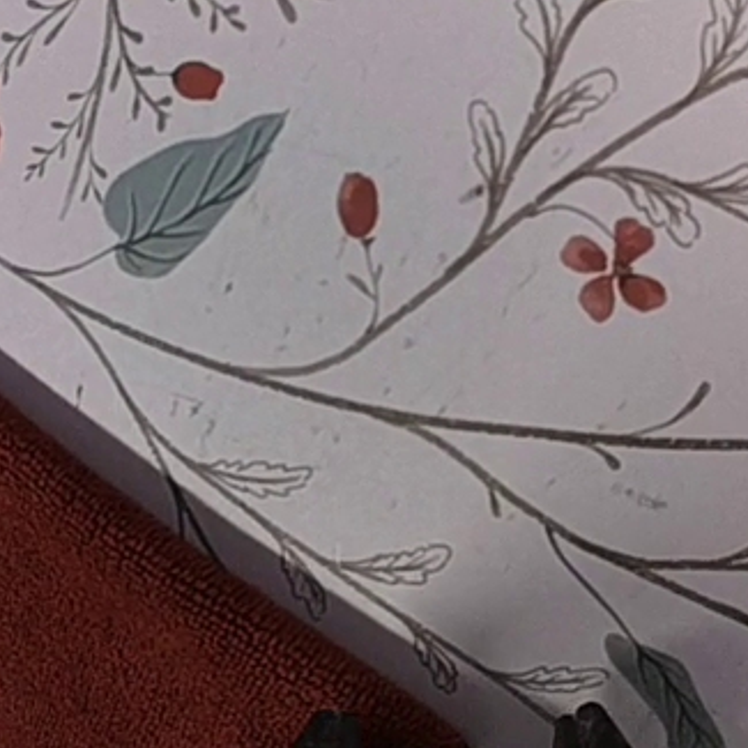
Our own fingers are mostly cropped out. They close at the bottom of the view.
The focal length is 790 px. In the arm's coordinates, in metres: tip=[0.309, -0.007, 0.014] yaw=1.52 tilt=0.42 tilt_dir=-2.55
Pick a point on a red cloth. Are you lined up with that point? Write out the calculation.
Red cloth: pixel (19, 675)
Going straight down, the gripper lands at: (471, 706)
Offset right in the picture ≈ -0.084 m
Offset up in the picture ≈ -0.010 m, after correcting for the viewing angle (in raw pixels, the point is above the landing spot)
Picture right, in the arm's axes = (cos(yaw), sin(yaw)) = (cos(1.52), sin(1.52)) = (0.051, 0.999)
Picture up, in the arm's axes = (-sin(yaw), cos(yaw)) = (-0.999, 0.051)
Move = offset right × picture right + offset up × picture up = -0.084 × (0.051, 0.999) + (-0.010) × (-0.999, 0.051) = (0.006, -0.084) m
New position = tip + move = (0.309, -0.007) + (0.006, -0.084) = (0.315, -0.091) m
Distance to move = √(0.006² + (-0.084)²) = 0.084 m
Lined up (within 0.02 m)? 0.084 ≥ 0.02, so no
